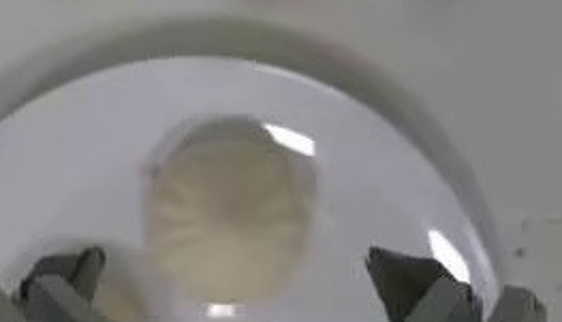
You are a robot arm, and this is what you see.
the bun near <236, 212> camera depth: 33.8 centimeters
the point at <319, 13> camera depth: 34.9 centimeters
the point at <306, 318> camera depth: 35.2 centimeters
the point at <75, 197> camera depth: 31.8 centimeters
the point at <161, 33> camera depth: 33.2 centimeters
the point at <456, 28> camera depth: 36.6 centimeters
